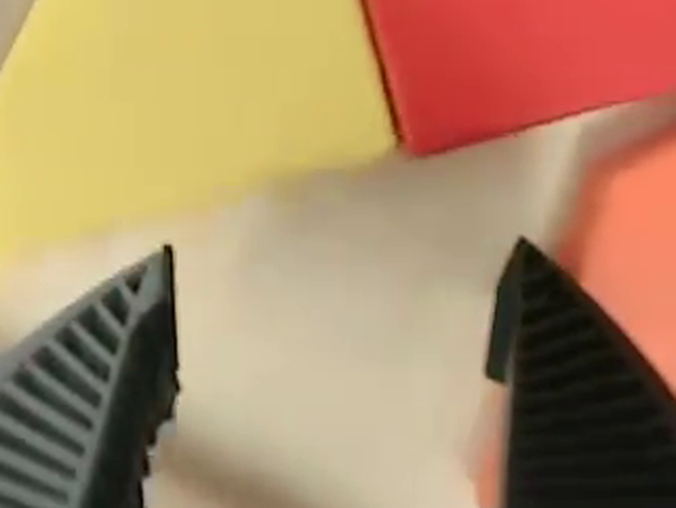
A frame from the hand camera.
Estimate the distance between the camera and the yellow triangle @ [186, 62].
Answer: approx. 11.5 centimetres
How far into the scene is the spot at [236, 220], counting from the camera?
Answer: approx. 12.3 centimetres
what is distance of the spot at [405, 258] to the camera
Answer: approx. 12.5 centimetres
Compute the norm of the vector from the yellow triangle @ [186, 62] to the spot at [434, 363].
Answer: approx. 5.1 centimetres
